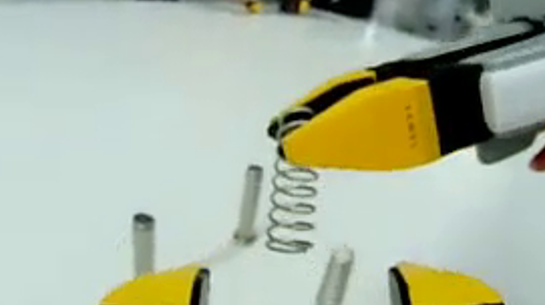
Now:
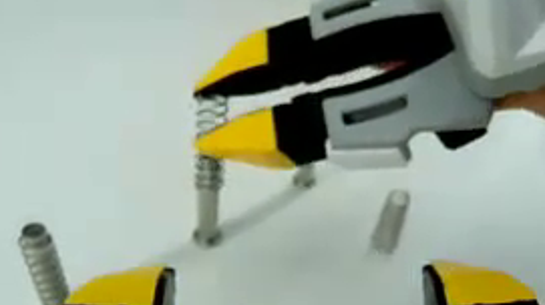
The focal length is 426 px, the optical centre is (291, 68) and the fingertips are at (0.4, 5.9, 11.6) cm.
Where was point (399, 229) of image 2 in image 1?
[344, 287]
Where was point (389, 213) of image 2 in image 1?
[333, 271]
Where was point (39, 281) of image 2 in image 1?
out of view
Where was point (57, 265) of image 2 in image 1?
out of view
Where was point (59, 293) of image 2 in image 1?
out of view
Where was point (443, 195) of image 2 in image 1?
[389, 249]
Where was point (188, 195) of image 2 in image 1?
[122, 253]
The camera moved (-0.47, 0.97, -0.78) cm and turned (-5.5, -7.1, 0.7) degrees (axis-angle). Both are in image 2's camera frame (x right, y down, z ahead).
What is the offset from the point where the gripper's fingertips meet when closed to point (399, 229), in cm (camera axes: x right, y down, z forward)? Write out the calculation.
Match in image 1: (344, 287)
Lens distortion: too large to triangulate
Depth by eye ≈ 25.3 cm
Right of the camera ≈ 6.9 cm
Down from the camera ≈ 10.4 cm
Offset = (right, down, depth) − fingertips = (6.9, 10.4, 25.3) − (0.4, 5.9, 11.6) = (6.5, 4.5, 13.7) cm
Between the fingers? no
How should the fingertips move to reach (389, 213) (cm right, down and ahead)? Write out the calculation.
Match in image 1: (333, 271)
Lens distortion: too large to triangulate
Depth by eye ≈ 26.3 cm
Right of the camera ≈ 6.4 cm
Down from the camera ≈ 9.6 cm
Offset = (right, down, depth) − fingertips = (6.4, 9.6, 26.3) − (0.4, 5.9, 11.6) = (6.0, 3.7, 14.7) cm
Between the fingers? no
